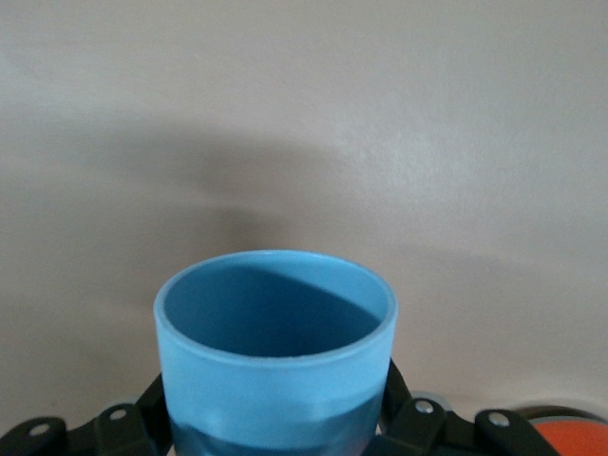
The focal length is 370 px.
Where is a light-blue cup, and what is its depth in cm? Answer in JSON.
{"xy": [275, 337], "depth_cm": 17.1}
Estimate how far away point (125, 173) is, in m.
0.265
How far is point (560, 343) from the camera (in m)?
0.280
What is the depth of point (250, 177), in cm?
26.2
